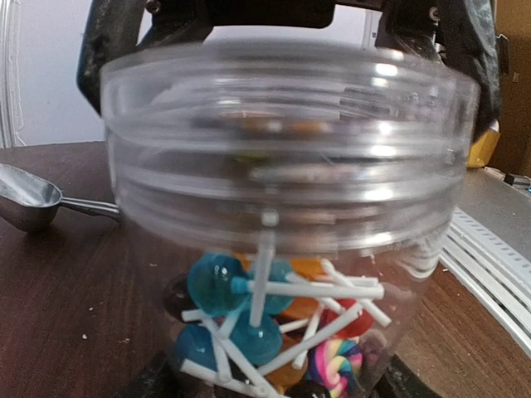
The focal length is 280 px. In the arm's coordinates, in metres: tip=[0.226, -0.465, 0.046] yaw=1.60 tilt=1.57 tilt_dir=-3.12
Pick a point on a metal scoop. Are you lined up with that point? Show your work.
Metal scoop: pixel (30, 190)
Spot straight below the gripper: (269, 397)
Offset right in the image ~ -0.226 m
Offset up in the image ~ 0.115 m
Image right, in the arm's axes = (cos(yaw), sin(yaw)) = (cos(1.60), sin(1.60)) = (-0.029, 1.000)
Image up, in the arm's axes = (-sin(yaw), cos(yaw)) = (-1.000, -0.029)
Move = offset right * image right + offset up * image up = -0.226 * (-0.029, 1.000) + 0.115 * (-1.000, -0.029) = (-0.108, -0.229) m
Target = tip + move = (0.226, -0.465) + (-0.108, -0.229) = (0.118, -0.694) m
Length of the move = sqrt((-0.108)**2 + (-0.229)**2) = 0.253 m
Lined up (within 0.02 m)? 0.253 >= 0.02, so no
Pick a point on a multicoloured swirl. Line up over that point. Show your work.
Multicoloured swirl: pixel (334, 361)
Spot straight below the gripper: (269, 397)
Offset right in the image ~ 0.012 m
Offset up in the image ~ -0.023 m, after correcting for the viewing angle (in raw pixels, the point is above the landing spot)
Image right, in the arm's axes = (cos(yaw), sin(yaw)) = (cos(1.60), sin(1.60)) = (-0.029, 1.000)
Image up, in the arm's axes = (-sin(yaw), cos(yaw)) = (-1.000, -0.029)
Move = offset right * image right + offset up * image up = 0.012 * (-0.029, 1.000) + (-0.023) * (-1.000, -0.029) = (0.023, 0.013) m
Target = tip + move = (0.226, -0.465) + (0.023, 0.013) = (0.249, -0.452) m
Length of the move = sqrt(0.023**2 + 0.013**2) = 0.026 m
Lined up to begin with (within 0.02 m)? 0.026 >= 0.02, so no
